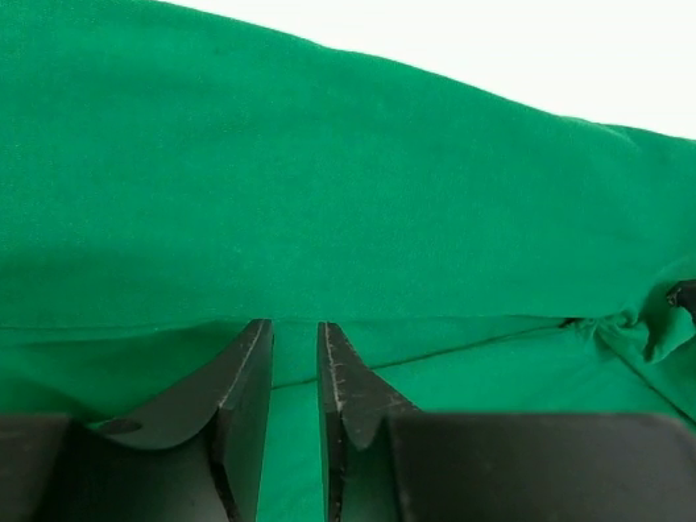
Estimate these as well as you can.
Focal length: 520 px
Operator: What's the z-distance of pixel <9, 114> from the camera, in centimetres? A rough figure will do. Use a full sentence.
Robot: From the viewpoint of this photo, pixel <9, 114> is 13 cm away.
Operator: Distance from camera: which is greater, pixel <446, 1> or pixel <683, 92>? Use a full sentence.
Robot: Of pixel <446, 1> and pixel <683, 92>, the more distant from the viewpoint is pixel <683, 92>.
Operator: Tell me how far into the scene pixel <505, 140> sits, measured from the camera. Report lengths in centimetres. A rough figure will do. Use a full sentence.
Robot: Pixel <505, 140> has a depth from the camera of 22 cm.
Operator: Pixel <435, 168> or pixel <523, 340>, farther from camera? Use a full sentence.
Robot: Comparing pixel <523, 340> and pixel <435, 168>, the more distant object is pixel <523, 340>.
